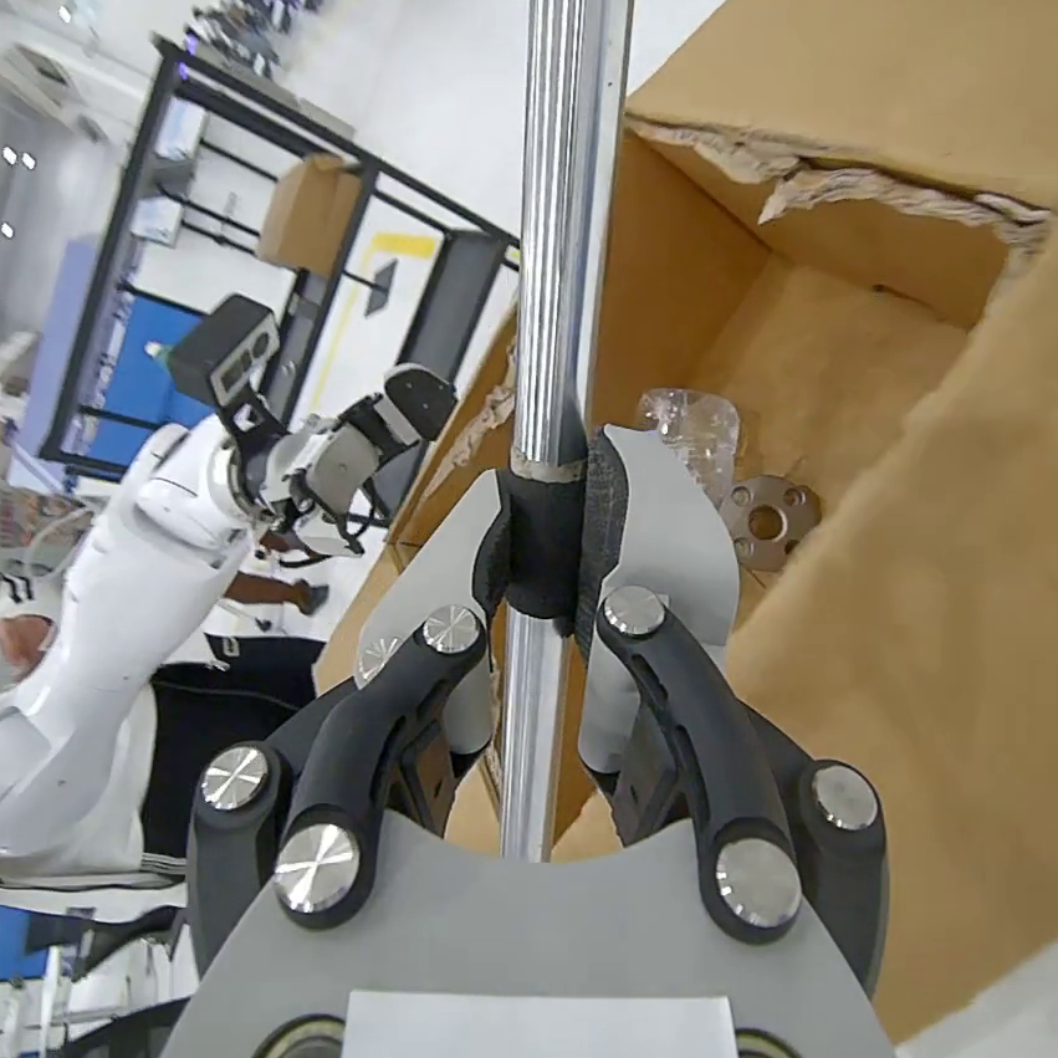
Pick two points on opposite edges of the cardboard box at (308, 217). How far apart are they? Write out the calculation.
Real size ≈ 23.2 cm
Opposite edges: (292, 268), (328, 154)
Apparent size = √((328 - 292)² + (268 - 154)²) = 120 px
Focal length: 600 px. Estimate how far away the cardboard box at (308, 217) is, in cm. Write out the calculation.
Distance from the camera = focal length × real size / apparent size = 600 × 23.2 / 120 = 116.0 cm
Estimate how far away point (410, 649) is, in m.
0.083
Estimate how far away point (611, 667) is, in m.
0.084
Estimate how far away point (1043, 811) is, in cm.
15.0
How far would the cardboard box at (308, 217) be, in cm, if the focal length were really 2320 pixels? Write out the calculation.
Distance from the camera = focal length × real size / apparent size = 2320 × 23.2 / 120 = 448.5 cm
